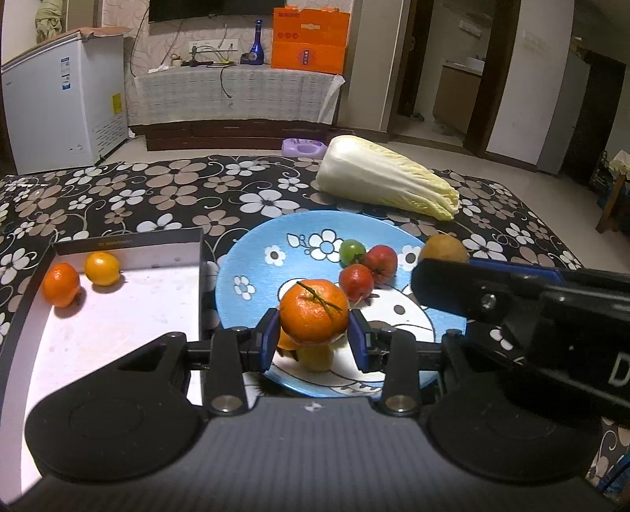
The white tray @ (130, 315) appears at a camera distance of 8.3 inches.
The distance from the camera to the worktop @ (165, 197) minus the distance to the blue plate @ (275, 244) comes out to 3.2 inches.
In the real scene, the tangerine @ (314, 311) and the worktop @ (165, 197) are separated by 12.6 inches, point to point.
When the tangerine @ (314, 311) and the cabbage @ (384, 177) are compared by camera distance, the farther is the cabbage.
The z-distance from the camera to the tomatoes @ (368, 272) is 9.7 inches.
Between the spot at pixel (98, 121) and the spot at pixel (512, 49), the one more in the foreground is the spot at pixel (98, 121).
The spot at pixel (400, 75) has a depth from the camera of 70.6 inches.
